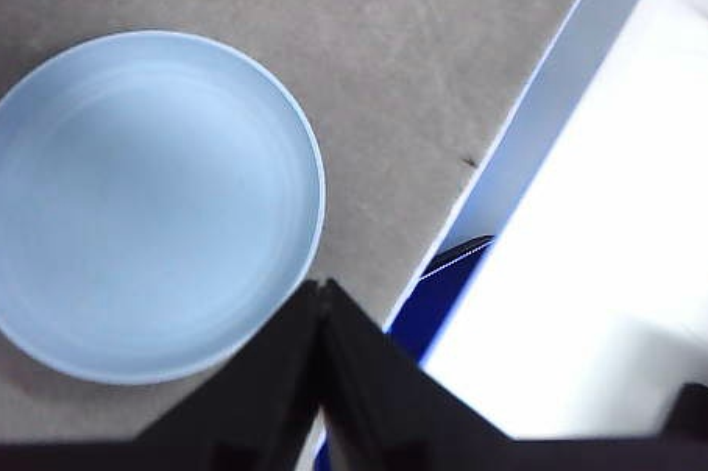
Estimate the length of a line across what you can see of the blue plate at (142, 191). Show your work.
Real span: about 20.0 cm
Opposite edges: (8, 335), (269, 74)
Apparent span = sqrt((269 - 8)^2 + (335 - 74)^2) = 369 px
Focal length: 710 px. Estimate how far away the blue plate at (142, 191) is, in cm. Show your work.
Depth = focal length * real span / apparent span = 710 * 20.0 / 369 = 38.5 cm
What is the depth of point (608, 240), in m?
0.417
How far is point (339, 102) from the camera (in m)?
0.435
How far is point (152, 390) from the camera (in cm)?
38.4
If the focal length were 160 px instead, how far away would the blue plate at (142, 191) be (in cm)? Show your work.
Depth = focal length * real span / apparent span = 160 * 20.0 / 369 = 8.7 cm
